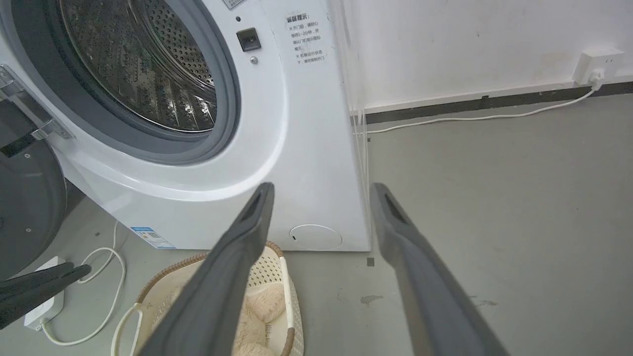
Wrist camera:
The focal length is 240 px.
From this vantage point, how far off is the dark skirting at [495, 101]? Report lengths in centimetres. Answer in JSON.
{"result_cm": 77.0}
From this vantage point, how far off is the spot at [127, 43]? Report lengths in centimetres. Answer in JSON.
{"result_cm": 49.3}
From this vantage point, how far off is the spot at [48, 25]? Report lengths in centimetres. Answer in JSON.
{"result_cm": 34.0}
